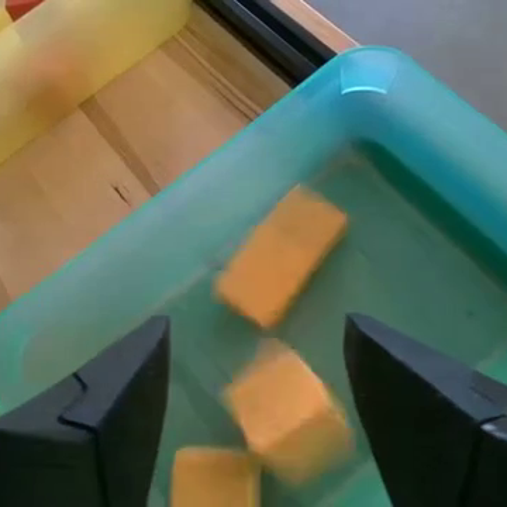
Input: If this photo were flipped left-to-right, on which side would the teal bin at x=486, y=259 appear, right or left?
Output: left
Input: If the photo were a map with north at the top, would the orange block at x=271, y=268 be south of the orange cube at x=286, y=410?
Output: no
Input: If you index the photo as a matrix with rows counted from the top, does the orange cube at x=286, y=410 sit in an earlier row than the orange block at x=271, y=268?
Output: no
